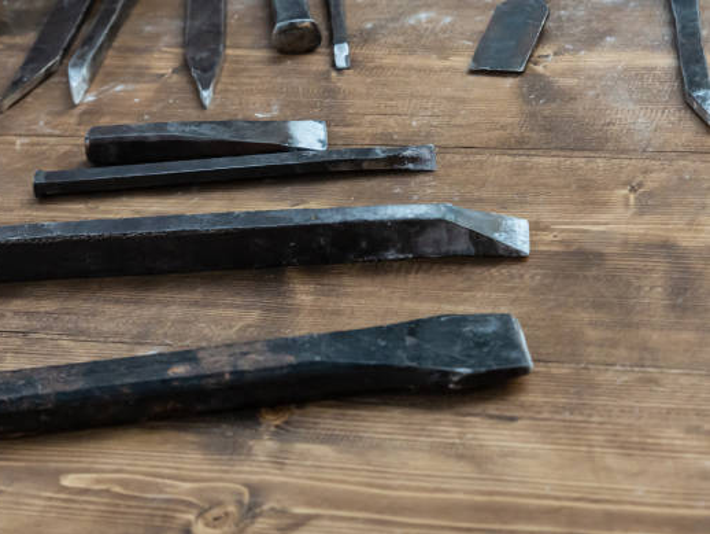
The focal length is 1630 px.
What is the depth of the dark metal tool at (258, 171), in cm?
76.5
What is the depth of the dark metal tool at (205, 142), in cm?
78.3
